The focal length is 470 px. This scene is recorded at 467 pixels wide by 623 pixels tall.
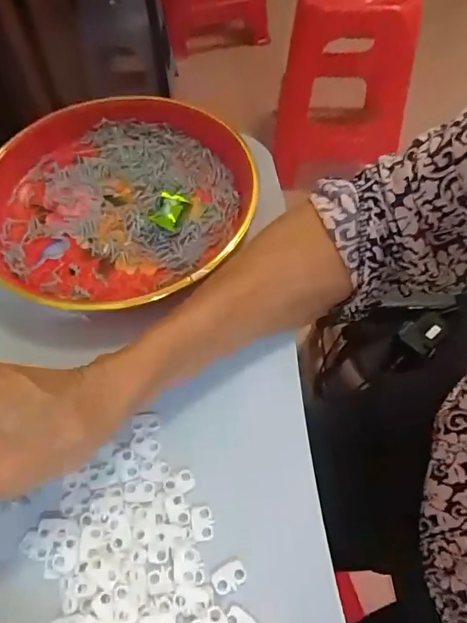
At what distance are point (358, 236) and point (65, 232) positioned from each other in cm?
22.7

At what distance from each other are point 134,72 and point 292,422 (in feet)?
7.66

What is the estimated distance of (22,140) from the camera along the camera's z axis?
0.41 meters

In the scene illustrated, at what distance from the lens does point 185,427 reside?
0.954 ft

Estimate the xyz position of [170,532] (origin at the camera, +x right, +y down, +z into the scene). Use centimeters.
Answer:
(-3.5, 12.2, 25.3)

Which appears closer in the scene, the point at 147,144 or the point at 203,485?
the point at 203,485

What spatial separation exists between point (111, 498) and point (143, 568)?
0.138 ft

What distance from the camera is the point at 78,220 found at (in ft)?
1.26

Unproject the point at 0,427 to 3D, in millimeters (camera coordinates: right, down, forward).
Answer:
(-107, 53, 208)

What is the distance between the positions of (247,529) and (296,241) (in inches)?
6.82

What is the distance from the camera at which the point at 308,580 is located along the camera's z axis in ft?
0.79

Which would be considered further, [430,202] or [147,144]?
[147,144]

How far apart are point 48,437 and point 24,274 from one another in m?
0.18

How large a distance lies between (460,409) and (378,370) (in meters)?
0.38

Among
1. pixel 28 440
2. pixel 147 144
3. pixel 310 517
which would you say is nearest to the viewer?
pixel 28 440

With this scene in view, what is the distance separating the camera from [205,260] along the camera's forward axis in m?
0.36

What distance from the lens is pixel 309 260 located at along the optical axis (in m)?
0.30

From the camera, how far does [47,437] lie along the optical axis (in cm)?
21.6

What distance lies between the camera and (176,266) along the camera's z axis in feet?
1.16

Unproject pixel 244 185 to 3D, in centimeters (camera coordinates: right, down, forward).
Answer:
(0.9, -10.3, 39.2)

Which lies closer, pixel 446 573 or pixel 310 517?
pixel 310 517

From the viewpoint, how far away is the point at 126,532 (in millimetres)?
255

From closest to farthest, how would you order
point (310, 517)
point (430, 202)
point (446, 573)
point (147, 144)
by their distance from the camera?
point (310, 517)
point (430, 202)
point (446, 573)
point (147, 144)
